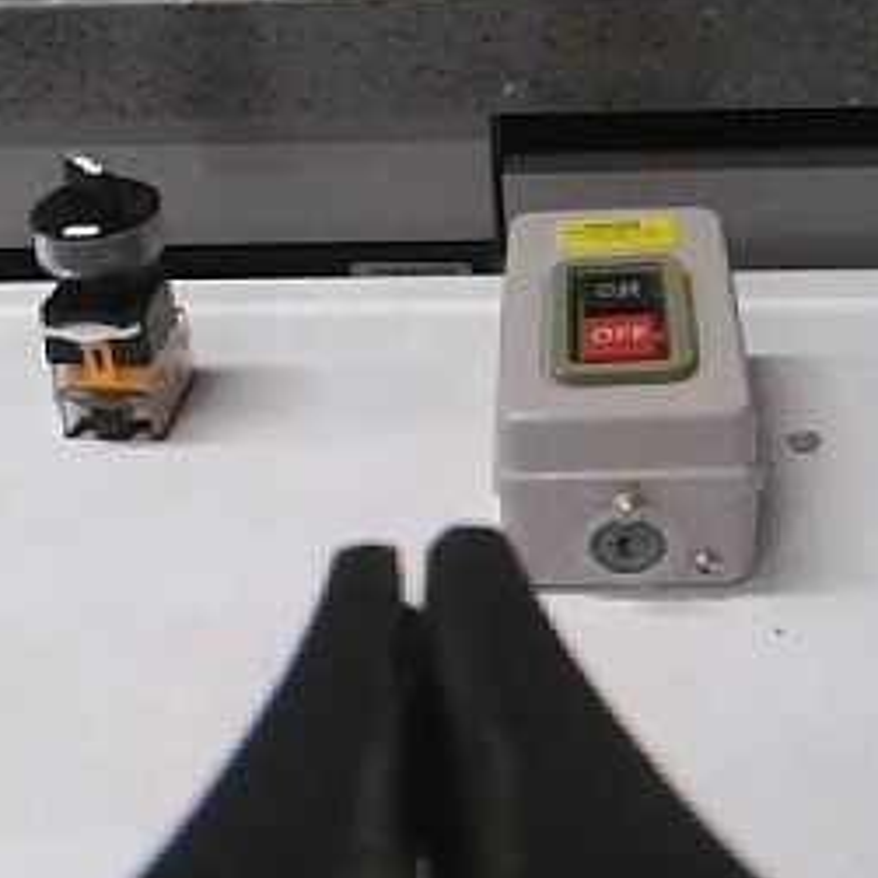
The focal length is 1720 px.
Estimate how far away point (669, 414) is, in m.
0.373
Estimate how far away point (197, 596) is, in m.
0.407
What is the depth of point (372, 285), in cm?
53.7
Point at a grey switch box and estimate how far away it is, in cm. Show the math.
Location: (631, 480)
Edge pixels: (499, 403), (751, 395)
Apparent span = sqrt((751 - 499)^2 + (403 - 395)^2) = 252 px
Real span ≈ 5.5 cm
Distance = focal length * real span / apparent span = 1720 * 5.5 / 252 = 37.5 cm
